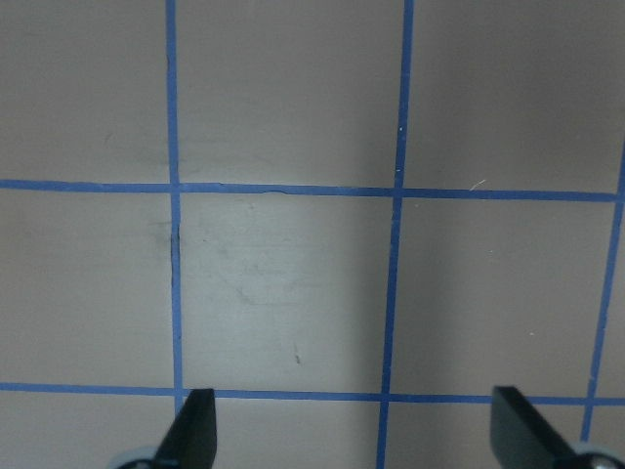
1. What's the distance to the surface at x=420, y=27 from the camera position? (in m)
Approximately 0.459m.
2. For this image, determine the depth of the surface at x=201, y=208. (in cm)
Approximately 49.0cm.
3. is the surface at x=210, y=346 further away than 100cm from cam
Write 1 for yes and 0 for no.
0
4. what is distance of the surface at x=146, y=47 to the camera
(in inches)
Approximately 18.2in.
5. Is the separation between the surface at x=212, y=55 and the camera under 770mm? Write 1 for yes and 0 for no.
1
